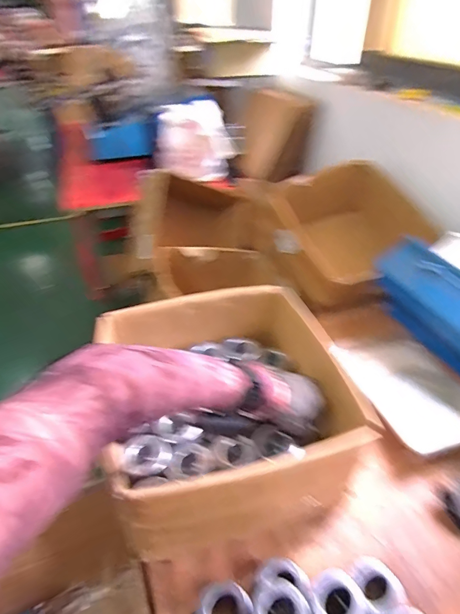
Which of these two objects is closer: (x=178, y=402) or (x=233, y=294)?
(x=178, y=402)

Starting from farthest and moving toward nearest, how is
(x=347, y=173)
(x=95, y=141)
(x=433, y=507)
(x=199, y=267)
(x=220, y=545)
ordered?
(x=95, y=141)
(x=199, y=267)
(x=347, y=173)
(x=433, y=507)
(x=220, y=545)

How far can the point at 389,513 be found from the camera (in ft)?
1.880

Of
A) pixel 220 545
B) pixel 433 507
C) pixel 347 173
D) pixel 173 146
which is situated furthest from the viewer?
pixel 173 146

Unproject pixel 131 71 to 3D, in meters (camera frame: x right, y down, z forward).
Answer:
(-0.388, -0.926, 1.570)

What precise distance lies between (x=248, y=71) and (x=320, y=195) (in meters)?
0.884

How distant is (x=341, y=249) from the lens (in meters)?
0.982

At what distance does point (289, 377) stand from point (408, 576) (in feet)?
0.970

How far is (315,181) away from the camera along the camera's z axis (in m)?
1.071

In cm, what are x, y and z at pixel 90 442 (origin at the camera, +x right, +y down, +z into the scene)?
(-10.6, 10.2, 30.1)

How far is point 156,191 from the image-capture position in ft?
4.075

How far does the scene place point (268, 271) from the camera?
1.204 m

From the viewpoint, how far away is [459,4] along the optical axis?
1.201 metres

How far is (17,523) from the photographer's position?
0.784 ft

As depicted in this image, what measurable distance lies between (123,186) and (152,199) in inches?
13.58

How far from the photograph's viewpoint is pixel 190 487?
0.425 metres

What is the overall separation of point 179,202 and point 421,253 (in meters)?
0.743

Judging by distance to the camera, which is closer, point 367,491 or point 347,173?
point 367,491

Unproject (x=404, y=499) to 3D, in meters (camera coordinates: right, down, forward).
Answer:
(0.258, 0.284, 0.589)

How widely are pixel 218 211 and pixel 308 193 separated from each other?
0.340 m

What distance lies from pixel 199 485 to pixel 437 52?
1.502 m

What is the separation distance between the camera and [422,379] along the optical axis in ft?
2.451

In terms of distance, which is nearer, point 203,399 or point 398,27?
point 203,399
